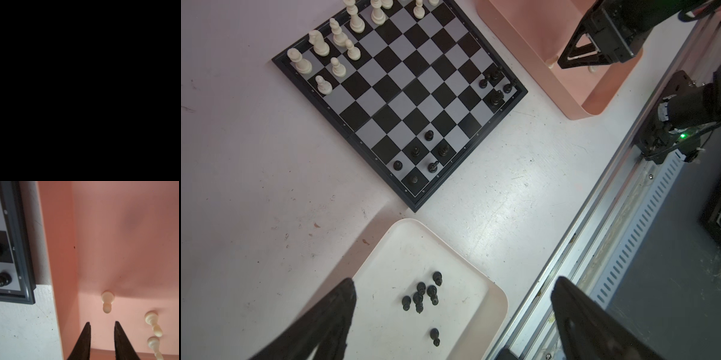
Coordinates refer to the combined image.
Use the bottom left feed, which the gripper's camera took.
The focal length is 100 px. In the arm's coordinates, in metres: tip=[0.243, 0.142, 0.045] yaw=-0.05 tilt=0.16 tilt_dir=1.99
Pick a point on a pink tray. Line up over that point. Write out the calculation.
Pink tray: at (149, 243)
Spot straight below the gripper: (102, 304)
Offset right in the image ≈ 0.047 m
Offset up in the image ≈ 0.070 m
Image right, in the arm's axes = (cos(yaw), sin(yaw)) = (cos(-0.05), sin(-0.05)) = (0.999, -0.050)
Image up, in the arm's axes = (-sin(yaw), cos(yaw)) = (0.050, 0.999)
Move = offset right × image right + offset up × image up = 0.047 × (0.999, -0.050) + 0.070 × (0.050, 0.999) = (0.050, 0.068) m
New position = tip + move = (0.243, 0.142) + (0.050, 0.068) = (0.293, 0.210) m
Distance to move = √(0.050² + 0.068²) = 0.084 m
Lined up before moving (within 0.02 m)? 0.084 ≥ 0.02, so no
